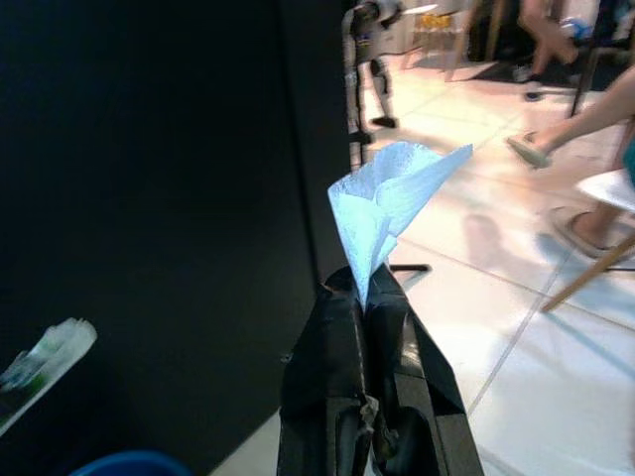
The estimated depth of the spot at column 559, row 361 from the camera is 913 mm.
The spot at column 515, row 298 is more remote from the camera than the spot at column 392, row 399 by 1005 mm.
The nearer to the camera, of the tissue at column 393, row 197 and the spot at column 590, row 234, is the tissue at column 393, row 197.
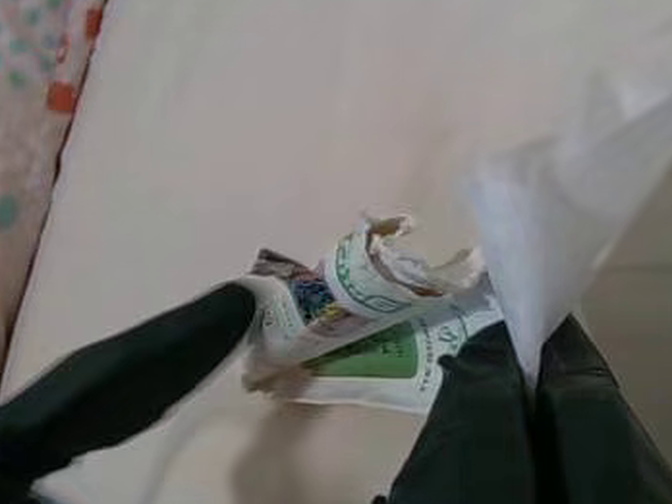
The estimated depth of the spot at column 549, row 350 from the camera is 81 mm.
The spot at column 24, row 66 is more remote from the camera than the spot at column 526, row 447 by 643 mm.
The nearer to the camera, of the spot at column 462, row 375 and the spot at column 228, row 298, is the spot at column 462, row 375.
